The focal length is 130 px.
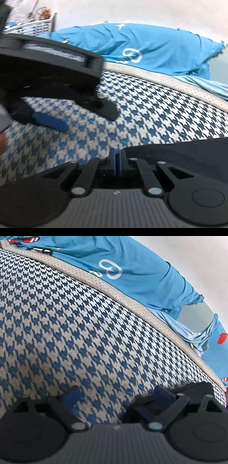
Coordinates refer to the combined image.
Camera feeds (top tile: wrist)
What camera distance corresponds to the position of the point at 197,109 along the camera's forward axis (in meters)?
0.253

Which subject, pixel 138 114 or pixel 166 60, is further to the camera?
pixel 166 60

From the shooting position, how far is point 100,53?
476mm

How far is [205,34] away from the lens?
0.971 feet

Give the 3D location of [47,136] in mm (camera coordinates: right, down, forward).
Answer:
(-118, 39, 208)

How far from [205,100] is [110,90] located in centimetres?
25.2

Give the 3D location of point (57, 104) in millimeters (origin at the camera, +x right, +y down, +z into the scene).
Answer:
(-134, -23, 286)

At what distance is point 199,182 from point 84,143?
0.172m

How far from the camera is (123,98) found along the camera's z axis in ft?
0.959

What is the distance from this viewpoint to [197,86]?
0.299 meters

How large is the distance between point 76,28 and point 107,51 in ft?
0.904

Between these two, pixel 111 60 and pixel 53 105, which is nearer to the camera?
pixel 53 105

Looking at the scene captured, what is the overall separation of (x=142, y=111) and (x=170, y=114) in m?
0.058

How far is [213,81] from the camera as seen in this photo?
0.907 feet

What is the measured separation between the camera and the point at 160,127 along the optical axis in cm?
21.8

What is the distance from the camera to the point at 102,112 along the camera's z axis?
13.0 cm

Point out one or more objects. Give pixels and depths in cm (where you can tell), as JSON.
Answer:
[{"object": "houndstooth bedspread", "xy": [150, 108], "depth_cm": 25.5}, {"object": "white basket", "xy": [33, 24], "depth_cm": 59.0}, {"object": "dark navy garment", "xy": [194, 149]}]

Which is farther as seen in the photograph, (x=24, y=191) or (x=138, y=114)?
(x=138, y=114)
